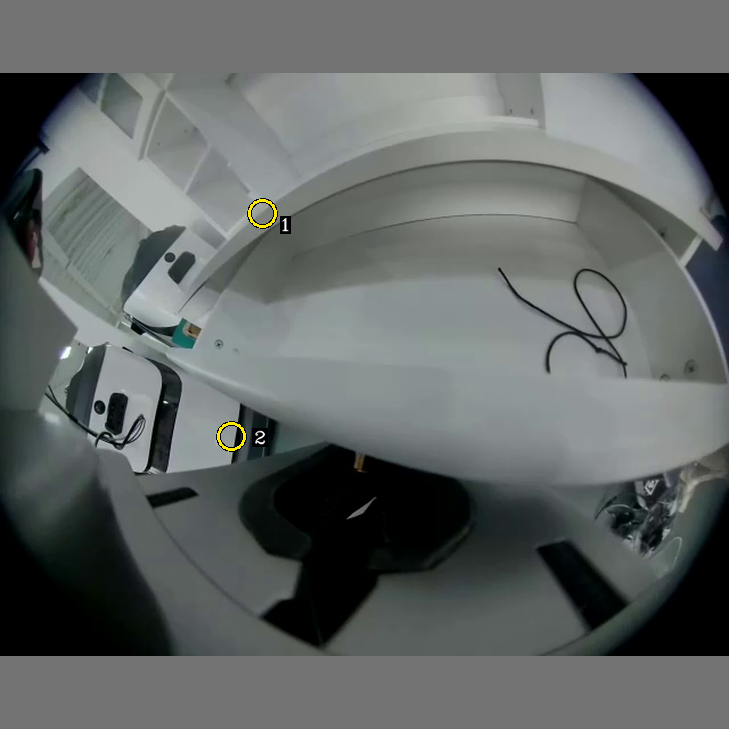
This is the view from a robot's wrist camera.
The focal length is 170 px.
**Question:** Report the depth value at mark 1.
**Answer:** ~9.6cm

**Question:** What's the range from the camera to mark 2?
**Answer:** ~78.1cm

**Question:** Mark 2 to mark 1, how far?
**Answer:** ~108.8cm

